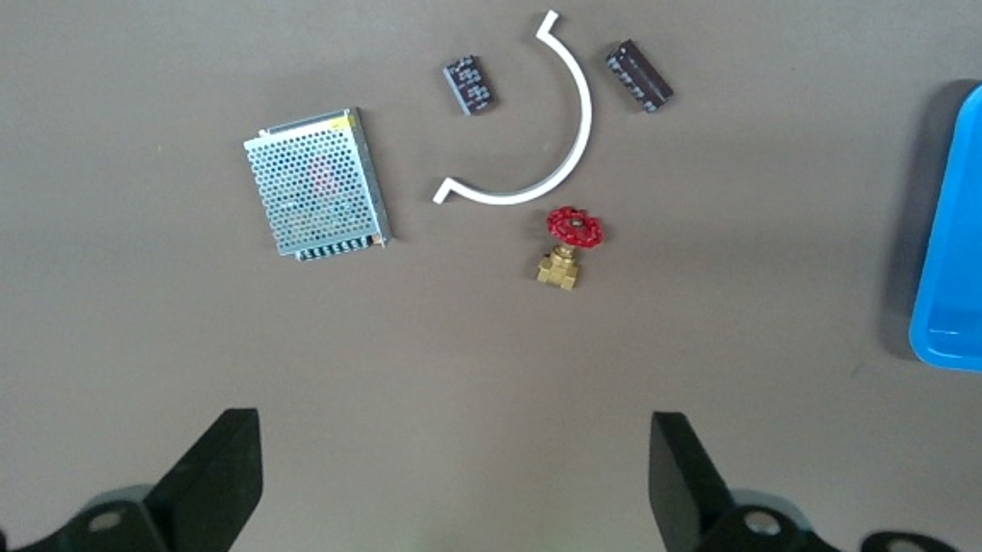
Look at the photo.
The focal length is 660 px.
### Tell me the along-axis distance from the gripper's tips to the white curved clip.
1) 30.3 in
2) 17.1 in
2

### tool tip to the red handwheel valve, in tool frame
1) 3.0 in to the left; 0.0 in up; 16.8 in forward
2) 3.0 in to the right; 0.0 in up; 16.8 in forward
2

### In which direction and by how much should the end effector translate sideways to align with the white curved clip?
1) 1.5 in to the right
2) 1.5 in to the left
1

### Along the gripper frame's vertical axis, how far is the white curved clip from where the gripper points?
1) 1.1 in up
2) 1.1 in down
1

